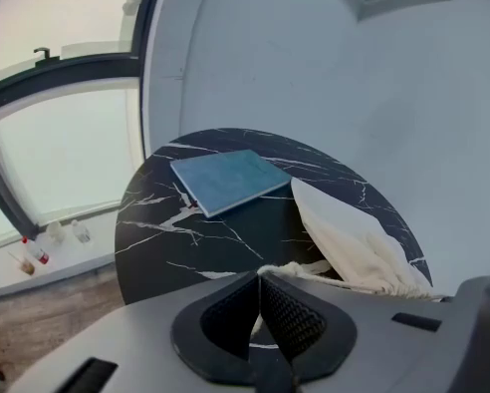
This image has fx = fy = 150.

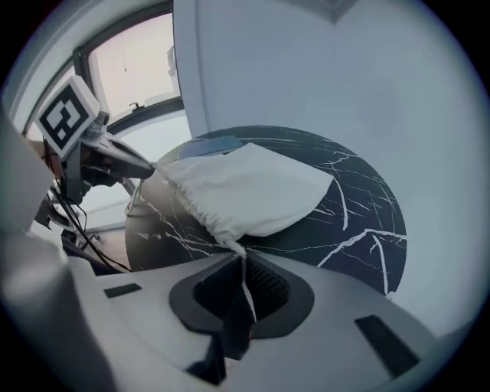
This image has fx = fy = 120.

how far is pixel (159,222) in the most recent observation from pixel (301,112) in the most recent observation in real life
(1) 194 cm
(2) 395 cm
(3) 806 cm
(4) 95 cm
4
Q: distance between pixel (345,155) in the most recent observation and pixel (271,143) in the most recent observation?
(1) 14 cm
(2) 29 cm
2
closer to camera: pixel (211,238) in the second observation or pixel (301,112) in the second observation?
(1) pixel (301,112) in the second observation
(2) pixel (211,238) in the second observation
2
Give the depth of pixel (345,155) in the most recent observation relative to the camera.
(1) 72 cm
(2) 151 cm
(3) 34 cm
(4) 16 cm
3
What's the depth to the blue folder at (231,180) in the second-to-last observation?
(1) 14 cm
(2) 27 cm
2
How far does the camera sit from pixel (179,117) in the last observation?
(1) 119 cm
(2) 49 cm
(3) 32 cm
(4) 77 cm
4
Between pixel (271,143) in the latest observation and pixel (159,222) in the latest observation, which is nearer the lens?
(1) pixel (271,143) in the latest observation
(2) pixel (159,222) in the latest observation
2
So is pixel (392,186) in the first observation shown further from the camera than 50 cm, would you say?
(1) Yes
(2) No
1
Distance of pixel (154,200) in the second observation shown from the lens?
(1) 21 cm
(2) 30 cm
1
